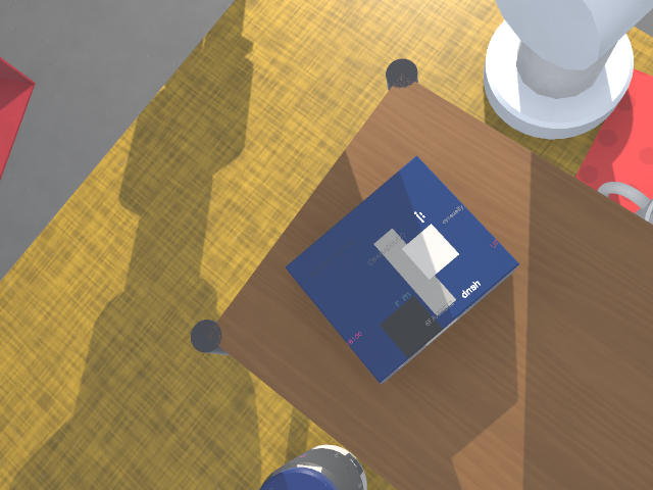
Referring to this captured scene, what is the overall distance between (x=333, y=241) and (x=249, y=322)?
0.066 m

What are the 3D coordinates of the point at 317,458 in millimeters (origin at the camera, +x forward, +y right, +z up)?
(494, -7, -167)

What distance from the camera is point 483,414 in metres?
0.304

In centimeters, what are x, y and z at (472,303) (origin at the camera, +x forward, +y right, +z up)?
(29.0, 6.7, -2.7)

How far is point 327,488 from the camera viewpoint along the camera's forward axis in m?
0.446

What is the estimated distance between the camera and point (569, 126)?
58.4 cm

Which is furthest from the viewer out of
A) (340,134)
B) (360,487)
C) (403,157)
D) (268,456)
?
(340,134)

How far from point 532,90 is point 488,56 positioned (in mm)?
54

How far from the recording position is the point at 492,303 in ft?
1.030

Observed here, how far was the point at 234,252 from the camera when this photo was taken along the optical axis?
2.126 ft

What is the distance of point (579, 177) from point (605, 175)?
0.024 meters

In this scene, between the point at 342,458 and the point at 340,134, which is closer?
the point at 342,458

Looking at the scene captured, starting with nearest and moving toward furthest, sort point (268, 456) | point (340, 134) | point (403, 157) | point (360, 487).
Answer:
point (403, 157), point (360, 487), point (268, 456), point (340, 134)

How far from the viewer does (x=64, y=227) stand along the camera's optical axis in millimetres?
686

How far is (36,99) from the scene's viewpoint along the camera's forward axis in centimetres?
148.4

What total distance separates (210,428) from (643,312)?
43.6 cm

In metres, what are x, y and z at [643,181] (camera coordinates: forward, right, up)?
(0.594, 0.299, 0.060)

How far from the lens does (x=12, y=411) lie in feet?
2.140

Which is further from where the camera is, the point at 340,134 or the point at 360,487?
the point at 340,134

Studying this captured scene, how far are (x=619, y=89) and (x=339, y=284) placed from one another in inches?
16.40

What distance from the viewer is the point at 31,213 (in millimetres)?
1425

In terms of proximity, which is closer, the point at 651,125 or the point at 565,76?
the point at 565,76
